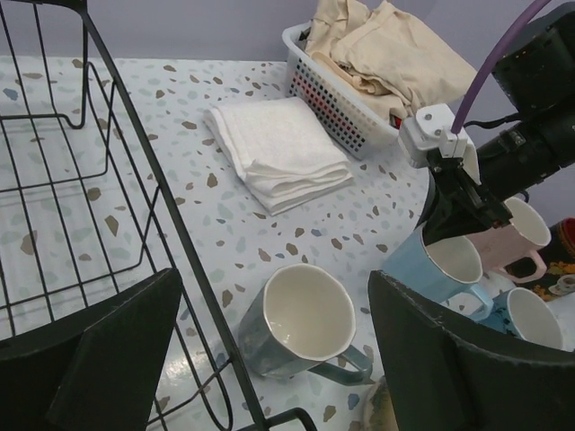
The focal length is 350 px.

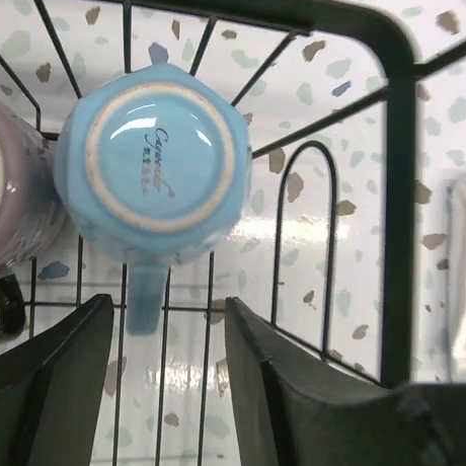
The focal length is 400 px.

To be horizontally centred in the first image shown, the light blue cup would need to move left.
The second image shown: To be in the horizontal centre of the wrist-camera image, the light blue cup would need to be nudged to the right.
